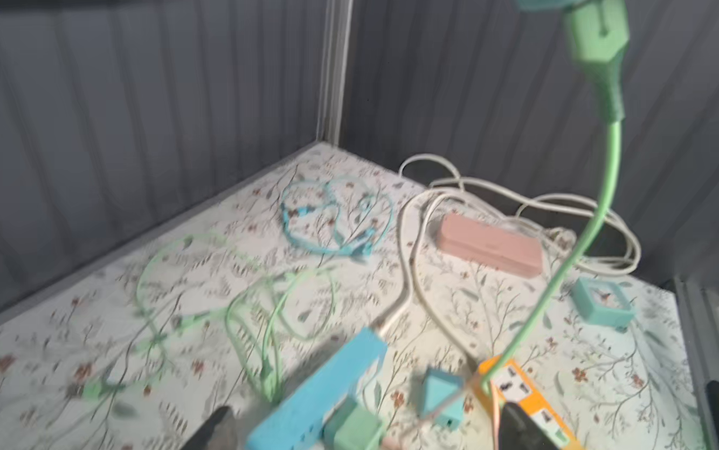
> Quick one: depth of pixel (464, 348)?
Around 447 mm.
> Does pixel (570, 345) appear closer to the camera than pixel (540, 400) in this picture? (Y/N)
N.
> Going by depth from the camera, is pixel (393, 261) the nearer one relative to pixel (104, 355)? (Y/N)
N.
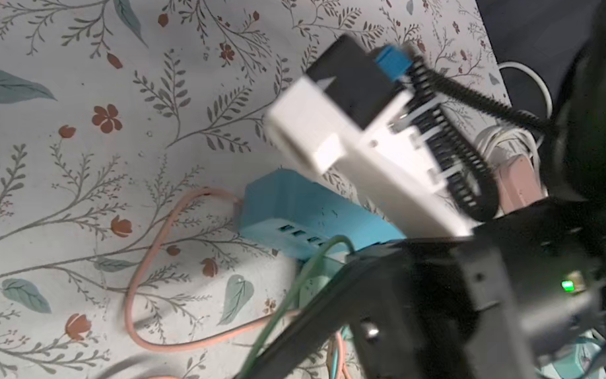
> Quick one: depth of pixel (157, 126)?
Around 287 mm.
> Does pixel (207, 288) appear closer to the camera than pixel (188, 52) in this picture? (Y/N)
Y.
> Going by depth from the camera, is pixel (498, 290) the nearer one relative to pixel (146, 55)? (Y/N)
Y.
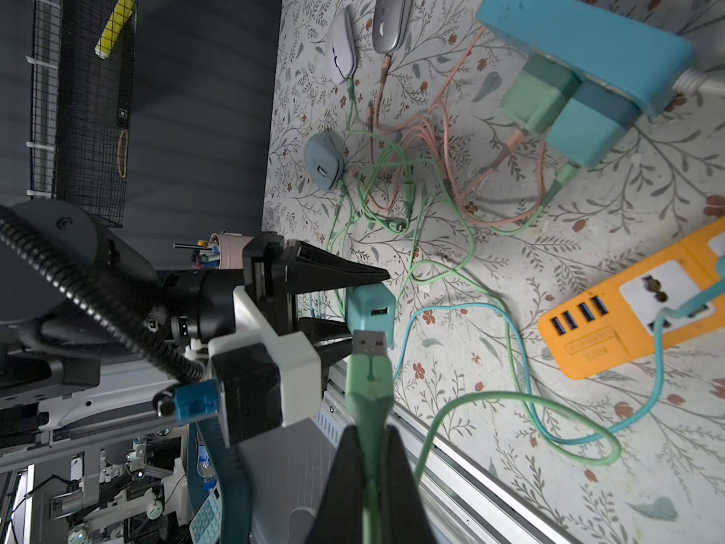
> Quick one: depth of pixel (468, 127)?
Around 335 mm.
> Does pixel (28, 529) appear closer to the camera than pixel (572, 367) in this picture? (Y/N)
N.
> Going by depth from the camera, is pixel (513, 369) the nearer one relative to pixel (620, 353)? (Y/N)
N.
